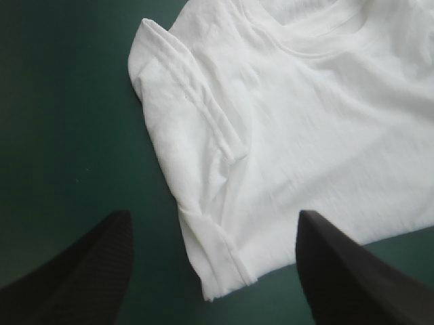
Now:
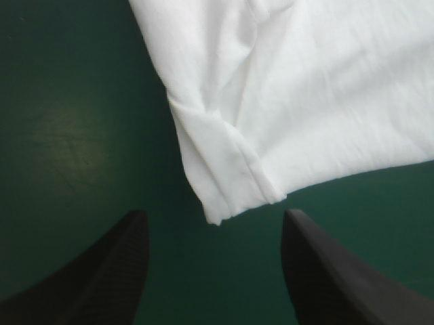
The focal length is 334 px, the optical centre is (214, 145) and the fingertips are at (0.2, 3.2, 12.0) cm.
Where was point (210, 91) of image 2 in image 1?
[205, 202]
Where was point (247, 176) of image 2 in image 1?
[230, 261]
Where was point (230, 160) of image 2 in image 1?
[218, 247]
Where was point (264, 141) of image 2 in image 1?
[239, 237]
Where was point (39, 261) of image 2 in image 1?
out of view
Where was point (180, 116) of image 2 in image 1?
[187, 218]
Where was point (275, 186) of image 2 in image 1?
[249, 270]
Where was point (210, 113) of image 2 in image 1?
[205, 215]
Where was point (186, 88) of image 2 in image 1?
[190, 201]
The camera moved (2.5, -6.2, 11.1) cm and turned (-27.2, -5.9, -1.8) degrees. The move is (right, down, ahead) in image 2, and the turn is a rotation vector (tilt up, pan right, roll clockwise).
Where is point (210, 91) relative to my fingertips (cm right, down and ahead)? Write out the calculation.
Match in image 1: (205, 202)
Lens distortion: small
Without the rotation = (205, 202) rotated by (27.2, 5.9, 1.8) degrees = (241, 40)
Parallax in y = 40 − 91 = -51 px
Pixels from centre = 40 − 145 = -105 px
Depth = (focal length × move down − pixels from centre × move ahead) ÷ parallax = (334 × (-6.2) − (-105) × 11.1) ÷ (-51) = (-2070.8 − (-1165.5)) ÷ (-51) = -905.3 ÷ (-51) = 17.8 cm
Right of the camera = (x − centre x) × depth ÷ focal length = (210 − 214) × 17.8 ÷ 334 = -0.2 cm
Down from the camera = (y − centre y) × depth ÷ focal length = (91 − 145) × 17.8 ÷ 334 = -2.9 cm
Offset = (right, down, depth) − fingertips = (-0.2, -2.9, 17.8) − (0.2, 3.2, 12.0) = (-0.4, -6.1, 5.8) cm
Would closing now pinch that exact spot? no
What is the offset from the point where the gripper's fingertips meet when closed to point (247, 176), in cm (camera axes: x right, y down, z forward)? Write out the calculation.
Match in image 1: (230, 261)
Lens distortion: small
Without the rotation = (230, 261) rotated by (27.2, 5.9, 1.8) degrees = (263, 99)
Parallax in y = 99 − 176 = -77 px
Pixels from centre = 99 − 145 = -46 px
Depth = (focal length × move down − pixels from centre × move ahead) ÷ parallax = (334 × (-6.2) − (-46) × 11.1) ÷ (-77) = (-2070.8 − (-510.6)) ÷ (-77) = -1560.2 ÷ (-77) = 20.3 cm
Right of the camera = (x − centre x) × depth ÷ focal length = (247 − 214) × 20.3 ÷ 334 = 2.0 cm
Down from the camera = (y − centre y) × depth ÷ focal length = (176 − 145) × 20.3 ÷ 334 = 1.9 cm
Offset = (right, down, depth) − fingertips = (2.0, 1.9, 20.3) − (0.2, 3.2, 12.0) = (1.8, -1.3, 8.3) cm
Would closing now pinch that exact spot? no
